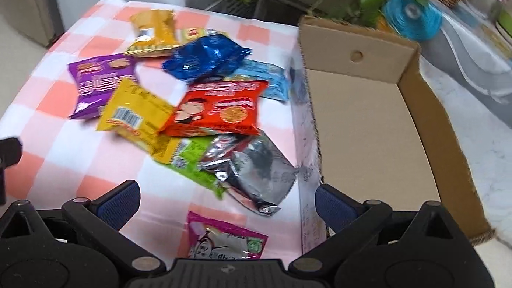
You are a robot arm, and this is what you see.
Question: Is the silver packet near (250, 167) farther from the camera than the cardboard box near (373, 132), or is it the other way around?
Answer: cardboard box

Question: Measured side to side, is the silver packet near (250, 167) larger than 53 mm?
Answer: yes

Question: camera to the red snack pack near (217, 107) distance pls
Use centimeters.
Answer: 26.7

